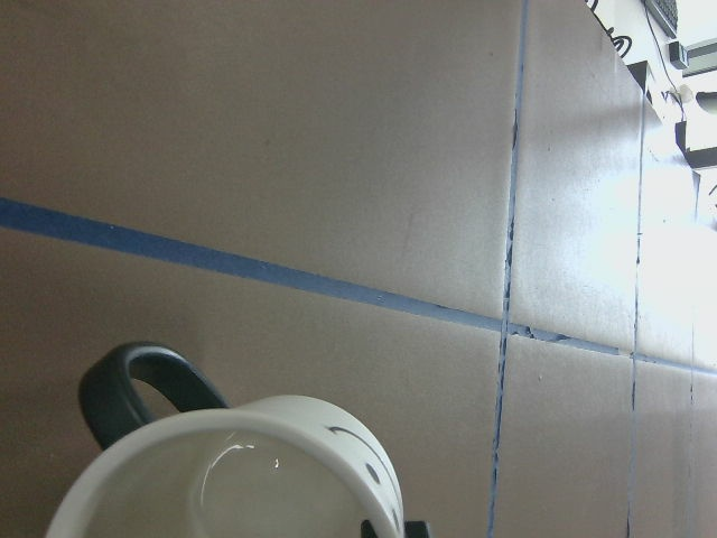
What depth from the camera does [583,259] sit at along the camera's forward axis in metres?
0.579

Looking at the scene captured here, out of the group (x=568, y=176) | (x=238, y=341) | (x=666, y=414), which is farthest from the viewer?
(x=666, y=414)

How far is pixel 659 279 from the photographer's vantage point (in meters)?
0.831

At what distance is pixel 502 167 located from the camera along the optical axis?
0.442 m

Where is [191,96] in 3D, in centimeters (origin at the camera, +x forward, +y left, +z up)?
(22.9, 7.4, 7.7)

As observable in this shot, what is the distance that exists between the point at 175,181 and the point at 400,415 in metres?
0.201

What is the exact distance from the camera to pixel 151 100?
21.5 cm

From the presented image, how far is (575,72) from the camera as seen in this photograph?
0.574 meters

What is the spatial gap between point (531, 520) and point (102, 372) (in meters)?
0.446

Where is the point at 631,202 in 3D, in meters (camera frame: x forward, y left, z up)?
(0.721, -0.377, 0.097)

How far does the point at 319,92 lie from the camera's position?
0.286 metres

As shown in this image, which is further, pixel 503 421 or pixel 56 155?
pixel 503 421

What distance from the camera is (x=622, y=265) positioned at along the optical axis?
0.684 metres

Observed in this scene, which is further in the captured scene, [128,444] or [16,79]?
[16,79]

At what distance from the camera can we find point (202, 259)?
23.1 cm

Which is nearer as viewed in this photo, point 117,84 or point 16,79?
point 16,79

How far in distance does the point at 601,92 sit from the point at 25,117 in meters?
0.637

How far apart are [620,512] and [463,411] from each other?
420mm

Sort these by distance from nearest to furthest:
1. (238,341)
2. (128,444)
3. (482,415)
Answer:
(128,444), (238,341), (482,415)

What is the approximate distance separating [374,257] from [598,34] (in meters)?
0.515

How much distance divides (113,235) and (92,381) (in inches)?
3.27

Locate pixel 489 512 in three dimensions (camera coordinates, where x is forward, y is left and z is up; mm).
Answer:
(414, -103, -191)

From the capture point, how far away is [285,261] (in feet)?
0.871
